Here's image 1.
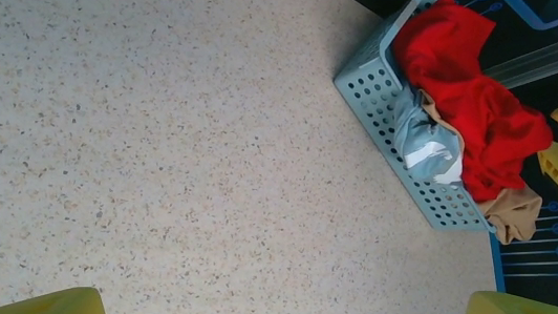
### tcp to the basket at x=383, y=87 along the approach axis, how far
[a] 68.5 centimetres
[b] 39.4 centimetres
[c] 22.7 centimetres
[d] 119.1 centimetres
b

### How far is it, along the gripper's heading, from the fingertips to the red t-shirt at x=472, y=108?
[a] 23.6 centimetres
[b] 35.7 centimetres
b

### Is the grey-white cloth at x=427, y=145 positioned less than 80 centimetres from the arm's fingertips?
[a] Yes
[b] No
a

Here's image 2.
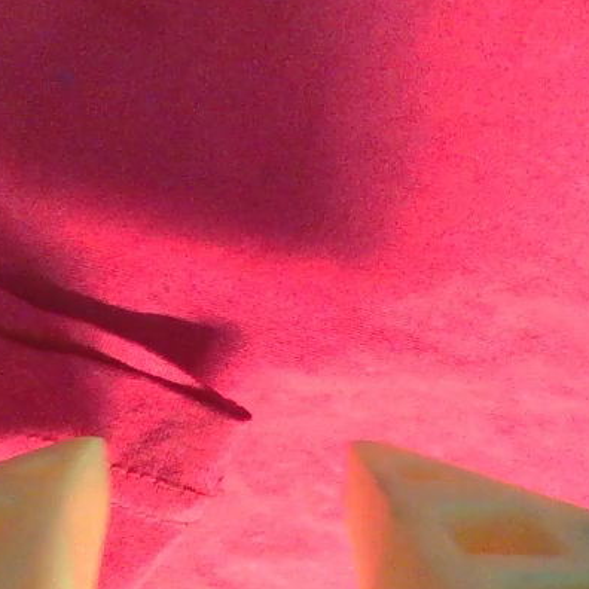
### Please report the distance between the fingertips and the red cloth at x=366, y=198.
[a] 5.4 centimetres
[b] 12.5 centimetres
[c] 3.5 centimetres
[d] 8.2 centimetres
a

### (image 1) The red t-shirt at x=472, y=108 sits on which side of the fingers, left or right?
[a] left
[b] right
b

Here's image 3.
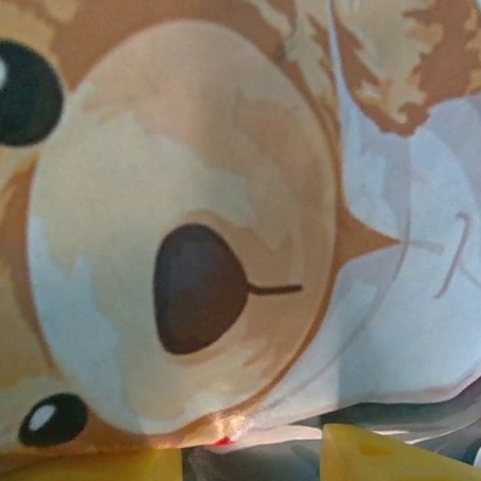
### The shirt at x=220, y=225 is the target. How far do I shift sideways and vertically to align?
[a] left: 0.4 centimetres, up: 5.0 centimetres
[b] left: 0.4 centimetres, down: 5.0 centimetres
a

